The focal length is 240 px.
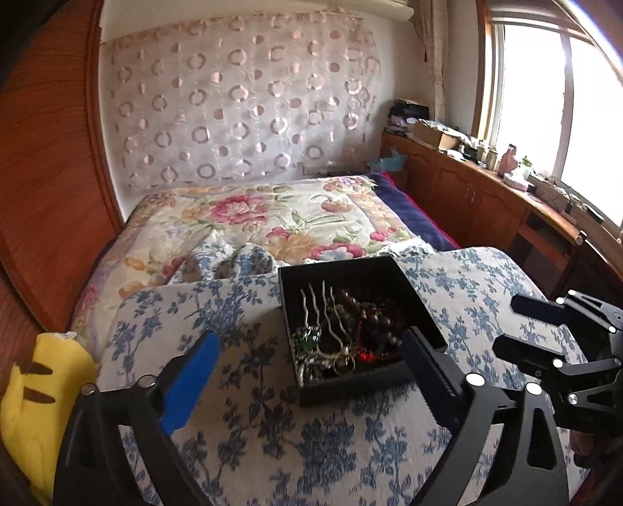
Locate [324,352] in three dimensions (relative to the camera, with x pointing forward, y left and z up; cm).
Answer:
(21.5, -1.3, -8.3)

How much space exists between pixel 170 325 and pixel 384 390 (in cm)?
24.5

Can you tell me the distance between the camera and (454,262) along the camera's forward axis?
0.346 meters

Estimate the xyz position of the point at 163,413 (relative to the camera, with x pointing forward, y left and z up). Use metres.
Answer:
(0.057, 0.049, -0.049)

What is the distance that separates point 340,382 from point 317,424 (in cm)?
5.9

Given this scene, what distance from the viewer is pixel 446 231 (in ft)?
4.889

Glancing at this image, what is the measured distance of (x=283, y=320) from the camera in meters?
0.261

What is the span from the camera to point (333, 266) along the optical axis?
252mm

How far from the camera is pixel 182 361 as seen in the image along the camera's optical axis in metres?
0.083

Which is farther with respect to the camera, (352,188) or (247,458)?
(352,188)

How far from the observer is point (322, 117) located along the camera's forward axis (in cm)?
174.6

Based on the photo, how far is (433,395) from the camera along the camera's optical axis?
74 millimetres

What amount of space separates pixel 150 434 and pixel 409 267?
0.350m

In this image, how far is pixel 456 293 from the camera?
0.964ft

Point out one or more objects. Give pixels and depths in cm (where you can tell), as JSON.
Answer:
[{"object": "black open box", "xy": [389, 272], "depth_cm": 25.9}, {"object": "silver hair fork", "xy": [330, 329], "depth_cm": 23.3}, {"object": "wooden cabinet", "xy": [486, 202], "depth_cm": 111.2}, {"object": "yellow plush toy", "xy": [35, 405]}, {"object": "floral quilt", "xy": [272, 217], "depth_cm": 101.1}, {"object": "blue-and-white floral cloth", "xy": [253, 420], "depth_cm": 17.2}]

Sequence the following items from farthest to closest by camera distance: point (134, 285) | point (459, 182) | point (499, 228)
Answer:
point (459, 182) > point (499, 228) > point (134, 285)

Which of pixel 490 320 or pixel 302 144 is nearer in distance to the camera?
pixel 490 320

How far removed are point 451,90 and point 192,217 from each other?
2.218 m
